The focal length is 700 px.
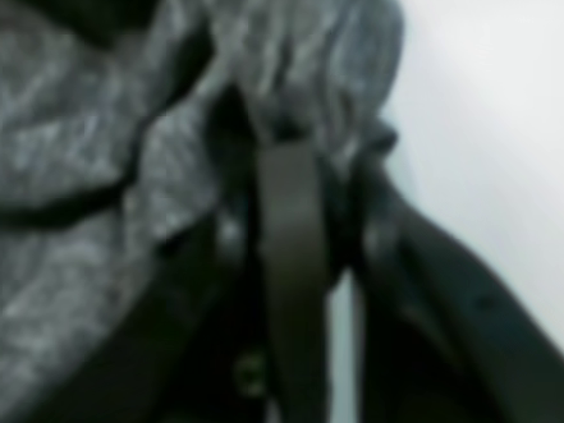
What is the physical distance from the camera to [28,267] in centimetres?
12.8

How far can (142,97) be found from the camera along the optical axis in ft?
0.420

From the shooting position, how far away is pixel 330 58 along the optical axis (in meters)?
0.115

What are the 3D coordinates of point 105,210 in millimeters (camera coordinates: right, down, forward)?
(-31, 0, 129)

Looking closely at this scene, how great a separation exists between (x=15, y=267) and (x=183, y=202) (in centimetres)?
3.4

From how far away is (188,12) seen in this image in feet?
0.415

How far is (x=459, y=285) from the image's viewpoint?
3.23 inches

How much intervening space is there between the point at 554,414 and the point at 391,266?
0.104 ft

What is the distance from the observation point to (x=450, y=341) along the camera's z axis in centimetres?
7.6

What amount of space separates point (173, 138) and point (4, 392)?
0.163 ft

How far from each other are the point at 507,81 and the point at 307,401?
0.091 meters

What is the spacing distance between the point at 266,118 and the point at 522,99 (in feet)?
0.221

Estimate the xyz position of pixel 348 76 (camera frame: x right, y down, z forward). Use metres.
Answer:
(0.011, -0.022, 0.116)

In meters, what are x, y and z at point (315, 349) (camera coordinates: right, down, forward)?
(0.005, 0.019, 0.097)

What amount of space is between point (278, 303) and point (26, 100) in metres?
0.065

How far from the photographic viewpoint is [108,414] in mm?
67

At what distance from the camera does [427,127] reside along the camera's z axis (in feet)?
0.491

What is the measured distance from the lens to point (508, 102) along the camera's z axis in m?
0.152
